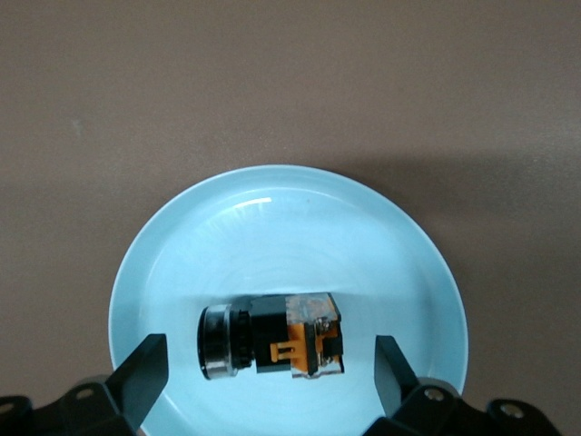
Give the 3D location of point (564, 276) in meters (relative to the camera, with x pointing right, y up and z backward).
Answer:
(0.138, -0.028, -0.177)

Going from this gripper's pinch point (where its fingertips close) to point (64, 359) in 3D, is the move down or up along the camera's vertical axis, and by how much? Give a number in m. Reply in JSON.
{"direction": "down", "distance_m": 0.023}

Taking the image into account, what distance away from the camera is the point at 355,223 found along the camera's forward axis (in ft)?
0.574

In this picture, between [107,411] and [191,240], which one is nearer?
[107,411]

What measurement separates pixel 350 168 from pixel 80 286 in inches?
6.80

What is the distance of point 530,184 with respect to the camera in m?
0.174

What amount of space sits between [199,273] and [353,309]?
85 millimetres

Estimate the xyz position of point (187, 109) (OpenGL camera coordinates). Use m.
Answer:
(-0.057, 0.061, -0.189)

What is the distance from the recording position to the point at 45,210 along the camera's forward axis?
0.205 m

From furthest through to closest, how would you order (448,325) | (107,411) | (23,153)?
(23,153) > (448,325) > (107,411)

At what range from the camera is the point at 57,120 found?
0.198 metres

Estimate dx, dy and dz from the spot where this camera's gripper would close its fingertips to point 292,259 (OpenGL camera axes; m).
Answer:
(0.010, 0.043, -0.021)

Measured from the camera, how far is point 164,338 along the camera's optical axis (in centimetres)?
14.9

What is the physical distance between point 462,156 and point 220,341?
14.8cm

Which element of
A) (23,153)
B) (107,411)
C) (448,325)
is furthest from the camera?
(23,153)

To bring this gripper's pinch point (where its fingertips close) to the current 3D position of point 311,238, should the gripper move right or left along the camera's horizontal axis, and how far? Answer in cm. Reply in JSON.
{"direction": "right", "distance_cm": 2.0}

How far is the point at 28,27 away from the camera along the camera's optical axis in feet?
0.635

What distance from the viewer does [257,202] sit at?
0.181m

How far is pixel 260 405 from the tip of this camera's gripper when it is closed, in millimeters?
56

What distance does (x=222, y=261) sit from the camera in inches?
7.47

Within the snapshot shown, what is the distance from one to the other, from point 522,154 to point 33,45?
267 millimetres

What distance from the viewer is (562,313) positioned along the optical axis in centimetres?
18.0

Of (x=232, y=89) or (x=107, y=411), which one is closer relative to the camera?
(x=107, y=411)

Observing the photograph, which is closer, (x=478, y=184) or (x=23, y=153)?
(x=478, y=184)

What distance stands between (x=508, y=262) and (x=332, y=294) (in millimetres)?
92

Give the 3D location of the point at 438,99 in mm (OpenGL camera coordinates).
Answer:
(72, 61, -174)

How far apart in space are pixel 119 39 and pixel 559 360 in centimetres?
28.9
